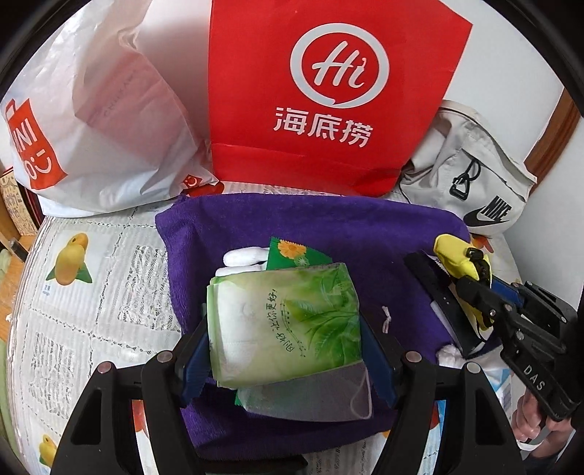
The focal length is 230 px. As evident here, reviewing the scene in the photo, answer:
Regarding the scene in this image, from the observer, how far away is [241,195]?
194mm

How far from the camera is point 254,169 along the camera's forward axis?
0.239m

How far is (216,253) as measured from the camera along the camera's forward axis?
0.609 ft

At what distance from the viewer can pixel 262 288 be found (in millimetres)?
105

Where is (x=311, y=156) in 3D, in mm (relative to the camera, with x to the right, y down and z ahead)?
(25, -102, 221)

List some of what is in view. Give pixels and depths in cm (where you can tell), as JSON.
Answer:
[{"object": "white Miniso bag", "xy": [91, 121]}, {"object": "clear plastic bag", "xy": [310, 398]}, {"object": "purple towel", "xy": [329, 227], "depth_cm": 22.7}, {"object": "blue tissue box", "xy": [507, 387]}, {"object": "green sachet", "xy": [292, 252], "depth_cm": 17.1}, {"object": "yellow pouch", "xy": [456, 256], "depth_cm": 13.8}]

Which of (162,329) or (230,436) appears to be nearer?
(230,436)

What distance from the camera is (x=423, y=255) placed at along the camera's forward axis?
23.3 cm

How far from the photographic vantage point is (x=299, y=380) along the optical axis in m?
0.127

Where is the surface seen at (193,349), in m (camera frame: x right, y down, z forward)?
(-0.039, 0.039, 0.080)

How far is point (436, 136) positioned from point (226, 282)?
302 millimetres

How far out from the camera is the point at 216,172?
245 mm

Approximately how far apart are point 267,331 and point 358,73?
0.670ft

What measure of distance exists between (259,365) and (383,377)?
53 mm

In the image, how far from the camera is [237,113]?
17.8 cm

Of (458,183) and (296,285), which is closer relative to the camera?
(296,285)

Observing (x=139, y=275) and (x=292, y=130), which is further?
(x=292, y=130)

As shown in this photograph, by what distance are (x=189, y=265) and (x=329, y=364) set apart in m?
0.119
